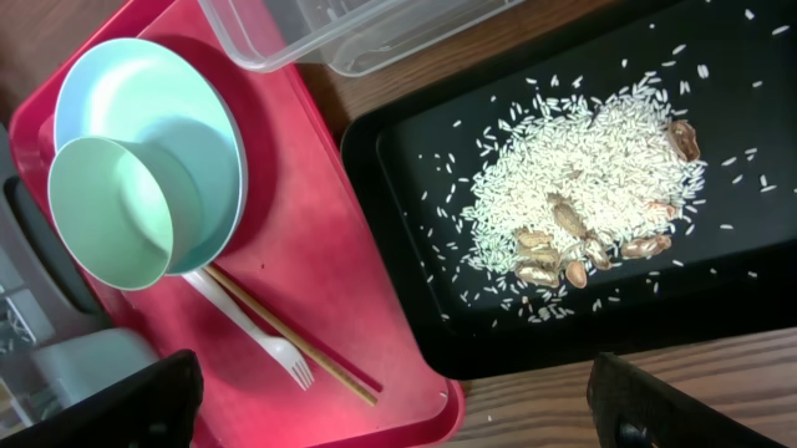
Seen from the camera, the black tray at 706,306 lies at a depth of 25 centimeters.
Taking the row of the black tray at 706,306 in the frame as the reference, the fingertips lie below it.
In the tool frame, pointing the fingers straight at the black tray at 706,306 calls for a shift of 19 centimeters to the right and 8 centimeters down.
